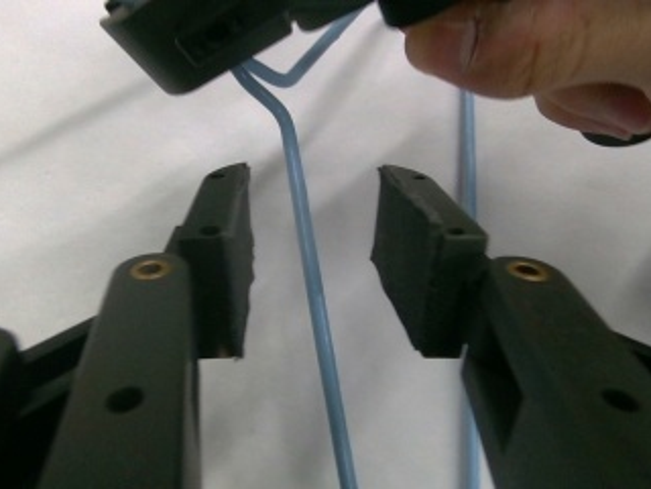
Query: quick check: the spot at (515, 219) or the spot at (635, 51) closer to cam?
Result: the spot at (635, 51)
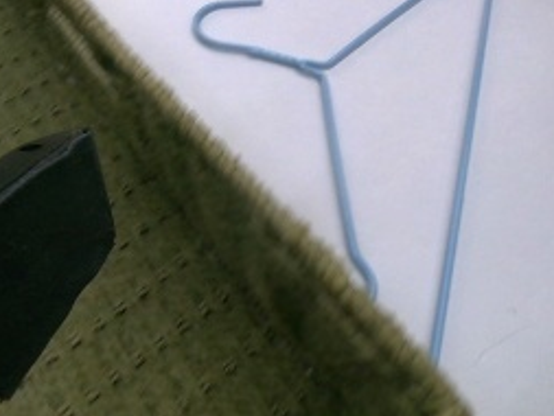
Query: quick check: the spot at (31, 165) or the spot at (209, 327) closer to cam?
Result: the spot at (31, 165)
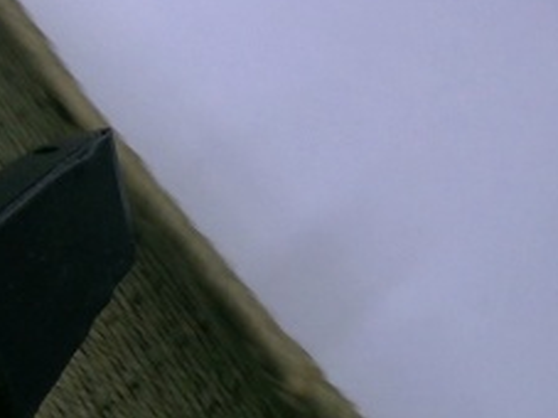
Query: quick check: the spot at (340, 311) or the spot at (455, 104) closer to cam?
Result: the spot at (340, 311)
